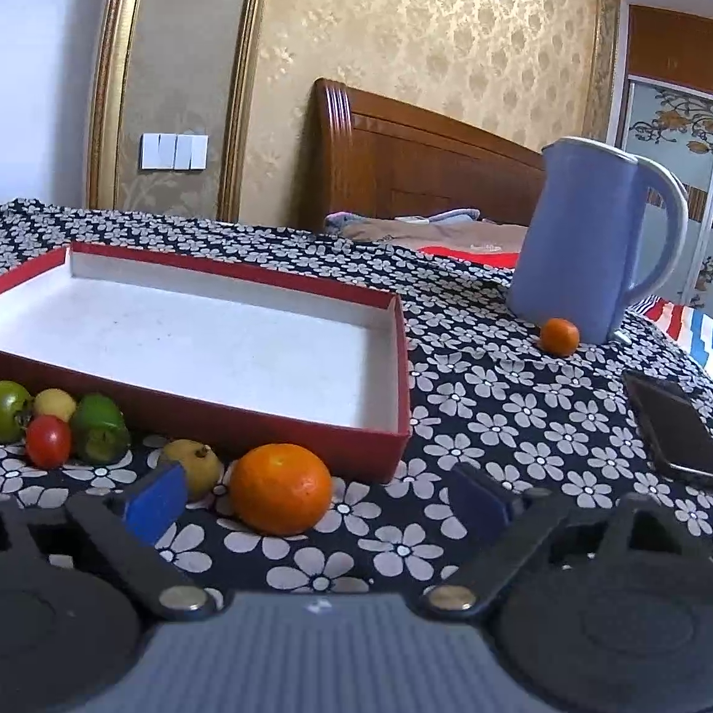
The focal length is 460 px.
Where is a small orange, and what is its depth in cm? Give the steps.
Location: (278, 483)
Edges: (229, 489), (331, 489)
Span in the image = 331 − 229 = 102 px
Real span ≈ 4.4 cm
Distance = focal length × real span / span in the image = 460 × 4.4 / 102 = 19.8 cm
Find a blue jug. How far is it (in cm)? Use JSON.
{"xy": [576, 266], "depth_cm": 45.7}
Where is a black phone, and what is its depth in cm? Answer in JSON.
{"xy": [685, 453], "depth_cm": 26.4}
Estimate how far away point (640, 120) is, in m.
2.475
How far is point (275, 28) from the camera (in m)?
1.053
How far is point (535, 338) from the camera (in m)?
0.453
